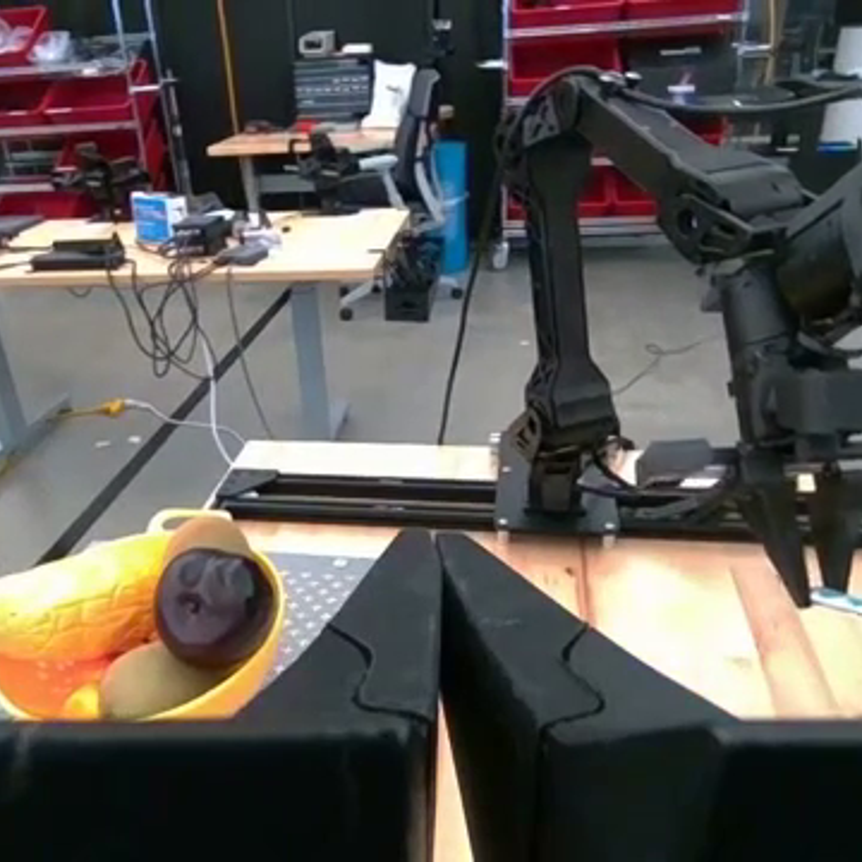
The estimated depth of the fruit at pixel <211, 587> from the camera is 0.359 meters.
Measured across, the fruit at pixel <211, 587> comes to 0.054 meters.
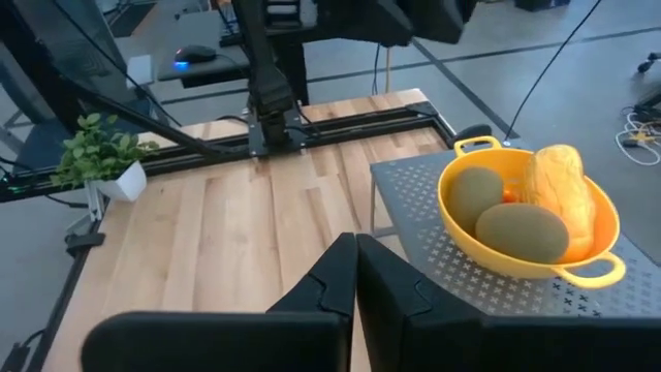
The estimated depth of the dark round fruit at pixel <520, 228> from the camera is 0.269 meters.
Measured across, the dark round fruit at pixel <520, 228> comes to 0.045 meters.
